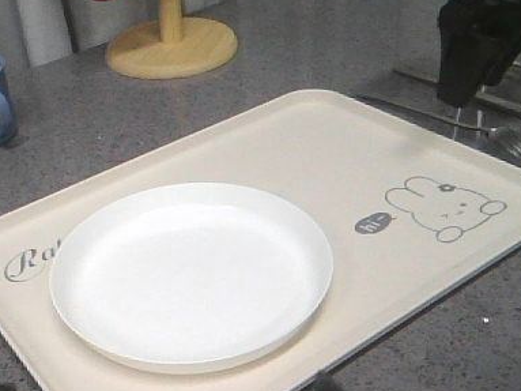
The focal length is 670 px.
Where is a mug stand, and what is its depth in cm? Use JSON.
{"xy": [176, 45], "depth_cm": 76.0}
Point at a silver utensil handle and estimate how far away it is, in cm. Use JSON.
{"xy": [517, 109], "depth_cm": 57.4}
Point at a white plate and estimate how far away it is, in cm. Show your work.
Position in the image: (185, 277)
Edge pixels: (51, 277), (329, 277)
Size in pixels = 329 - 51 = 278 px
Actual size ~ 18.0 cm
Distance from the camera = focal length * actual size / size in pixels = 670 * 18.0 / 278 = 43.4 cm
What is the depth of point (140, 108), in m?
0.668
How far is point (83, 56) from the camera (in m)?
0.788
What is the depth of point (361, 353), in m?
0.389
